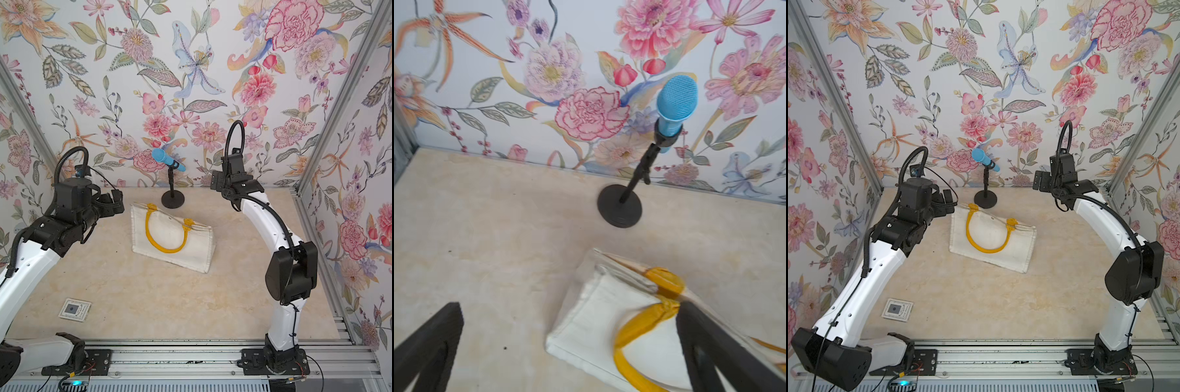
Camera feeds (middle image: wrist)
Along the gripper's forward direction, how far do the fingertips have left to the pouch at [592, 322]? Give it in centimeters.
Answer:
11.7cm
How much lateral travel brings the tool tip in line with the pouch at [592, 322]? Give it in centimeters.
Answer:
right: 2.8cm
